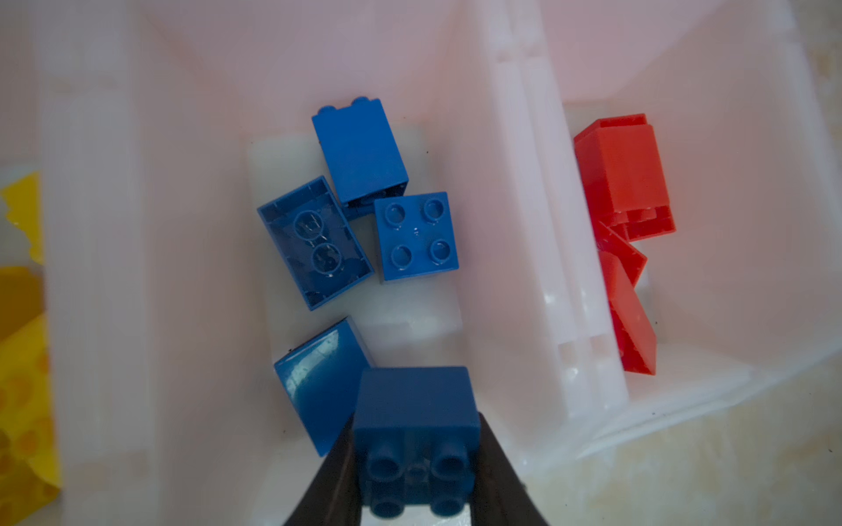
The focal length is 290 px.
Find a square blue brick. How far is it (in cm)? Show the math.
Location: (413, 220)
Opposite edges: (409, 196), (421, 274)
Span in the image = sqrt((421 - 409)^2 + (274 - 196)^2) = 79 px
Physical span ≈ 3.1 cm
Distance from the camera = focal length * physical span / span in the image = 290 * 3.1 / 79 = 11.4 cm
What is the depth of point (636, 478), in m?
0.17
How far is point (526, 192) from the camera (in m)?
0.09
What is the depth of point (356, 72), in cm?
12.2
